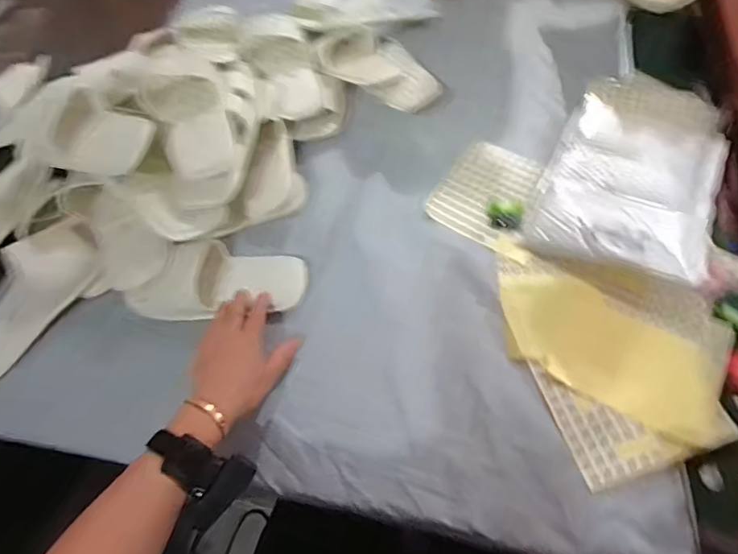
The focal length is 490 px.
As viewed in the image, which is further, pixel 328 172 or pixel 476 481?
pixel 328 172

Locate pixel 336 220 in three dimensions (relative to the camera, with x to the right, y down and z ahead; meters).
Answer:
(-0.044, -0.079, 0.673)

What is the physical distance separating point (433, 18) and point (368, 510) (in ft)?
2.796

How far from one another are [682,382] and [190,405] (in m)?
0.509

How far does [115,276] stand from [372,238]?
343 mm

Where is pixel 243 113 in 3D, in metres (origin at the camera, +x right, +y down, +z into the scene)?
(-0.171, -0.223, 0.663)

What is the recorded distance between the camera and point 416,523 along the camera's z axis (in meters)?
0.511

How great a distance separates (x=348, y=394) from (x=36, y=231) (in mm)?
474

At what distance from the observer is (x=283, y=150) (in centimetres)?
70.8

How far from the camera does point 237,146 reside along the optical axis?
0.641 metres

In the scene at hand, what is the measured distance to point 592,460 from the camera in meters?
0.505

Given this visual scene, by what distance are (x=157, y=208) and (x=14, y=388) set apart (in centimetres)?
28.4

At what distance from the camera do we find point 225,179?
0.613 metres

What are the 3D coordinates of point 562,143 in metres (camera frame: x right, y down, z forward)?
(0.284, -0.195, 0.693)

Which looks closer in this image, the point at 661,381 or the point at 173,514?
the point at 173,514

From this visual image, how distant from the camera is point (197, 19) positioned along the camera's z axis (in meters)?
0.832

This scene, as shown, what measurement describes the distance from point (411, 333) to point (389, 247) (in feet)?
0.395

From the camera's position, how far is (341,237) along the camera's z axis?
2.173 feet

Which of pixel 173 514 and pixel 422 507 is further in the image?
pixel 422 507

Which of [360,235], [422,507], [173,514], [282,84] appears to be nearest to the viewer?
[173,514]

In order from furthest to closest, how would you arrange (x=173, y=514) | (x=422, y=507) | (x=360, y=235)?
(x=360, y=235) > (x=422, y=507) > (x=173, y=514)

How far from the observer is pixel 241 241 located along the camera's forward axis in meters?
0.674

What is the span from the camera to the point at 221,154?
625mm
